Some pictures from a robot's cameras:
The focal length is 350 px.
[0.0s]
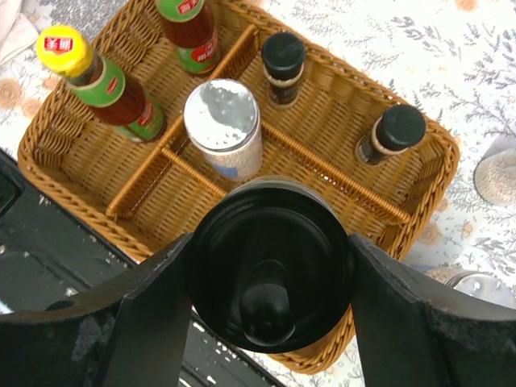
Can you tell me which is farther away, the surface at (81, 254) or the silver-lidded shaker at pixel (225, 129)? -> The surface at (81, 254).
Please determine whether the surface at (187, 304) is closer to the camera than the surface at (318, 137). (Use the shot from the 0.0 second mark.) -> Yep.
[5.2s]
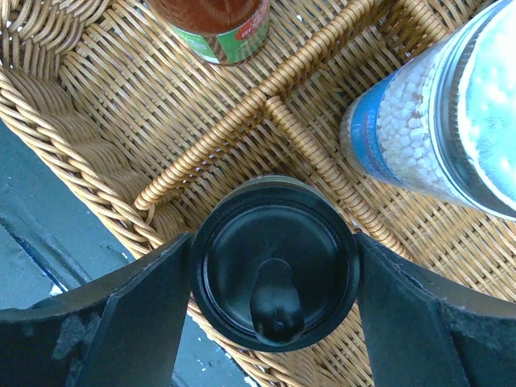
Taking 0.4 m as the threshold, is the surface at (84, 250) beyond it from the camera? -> Nope.
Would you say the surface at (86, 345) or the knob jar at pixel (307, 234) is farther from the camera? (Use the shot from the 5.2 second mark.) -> The knob jar at pixel (307, 234).
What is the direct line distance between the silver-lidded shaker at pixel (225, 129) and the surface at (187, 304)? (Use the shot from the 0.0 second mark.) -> About 0.167 m.
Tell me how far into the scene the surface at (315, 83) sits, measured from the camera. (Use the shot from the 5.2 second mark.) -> About 0.223 m.
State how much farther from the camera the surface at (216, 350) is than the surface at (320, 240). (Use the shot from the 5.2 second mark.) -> About 0.139 m.
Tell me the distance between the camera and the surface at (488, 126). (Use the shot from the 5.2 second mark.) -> About 0.076 m.
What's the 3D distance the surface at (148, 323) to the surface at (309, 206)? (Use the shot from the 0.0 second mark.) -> About 0.063 m.
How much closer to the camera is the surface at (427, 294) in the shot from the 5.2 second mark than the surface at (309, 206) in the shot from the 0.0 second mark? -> 0.044 m.
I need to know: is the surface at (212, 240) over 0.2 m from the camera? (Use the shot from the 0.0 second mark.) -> Nope.
